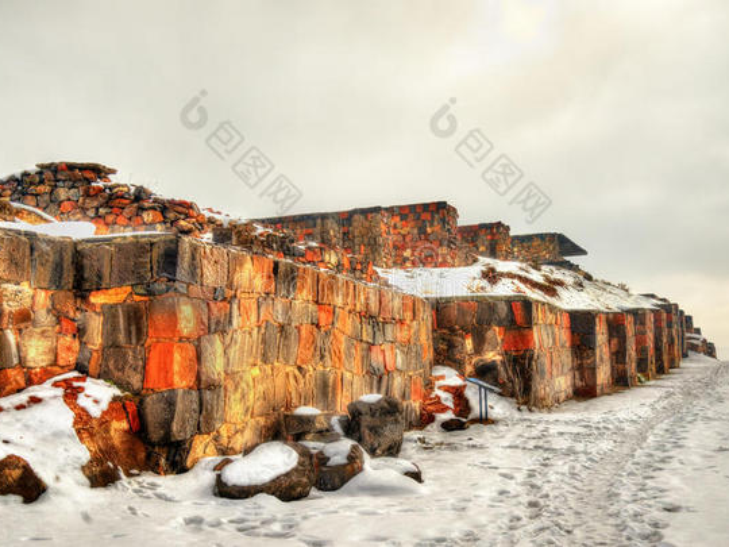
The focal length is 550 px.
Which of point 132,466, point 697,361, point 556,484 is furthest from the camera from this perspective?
point 697,361

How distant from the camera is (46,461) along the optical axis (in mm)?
3417

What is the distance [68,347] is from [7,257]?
2.66 ft

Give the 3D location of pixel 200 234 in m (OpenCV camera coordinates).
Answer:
(-2.29, -0.54, 7.60)

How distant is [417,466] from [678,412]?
6.54m

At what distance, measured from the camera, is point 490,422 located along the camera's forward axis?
334 inches

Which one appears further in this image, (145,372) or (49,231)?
(49,231)

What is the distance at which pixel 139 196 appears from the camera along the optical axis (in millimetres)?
7489

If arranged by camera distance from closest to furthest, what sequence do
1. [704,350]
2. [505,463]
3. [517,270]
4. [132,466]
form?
[132,466]
[505,463]
[517,270]
[704,350]

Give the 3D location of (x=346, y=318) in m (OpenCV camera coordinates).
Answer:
(-0.23, 0.56, 6.89)

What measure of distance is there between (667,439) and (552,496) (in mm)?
3219

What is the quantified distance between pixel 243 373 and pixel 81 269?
1624 millimetres

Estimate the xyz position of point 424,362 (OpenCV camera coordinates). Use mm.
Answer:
(1022, 1518, 9312)

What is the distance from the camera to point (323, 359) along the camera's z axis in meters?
6.31

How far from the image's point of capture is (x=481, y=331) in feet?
33.7

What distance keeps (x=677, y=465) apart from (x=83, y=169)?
8.05 metres

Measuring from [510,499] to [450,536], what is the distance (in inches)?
47.5

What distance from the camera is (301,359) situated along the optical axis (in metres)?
5.93

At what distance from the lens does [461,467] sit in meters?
5.67

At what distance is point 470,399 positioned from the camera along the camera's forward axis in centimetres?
911

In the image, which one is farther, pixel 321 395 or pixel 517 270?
pixel 517 270

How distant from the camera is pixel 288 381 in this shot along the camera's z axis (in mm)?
5685

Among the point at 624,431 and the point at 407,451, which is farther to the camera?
the point at 624,431
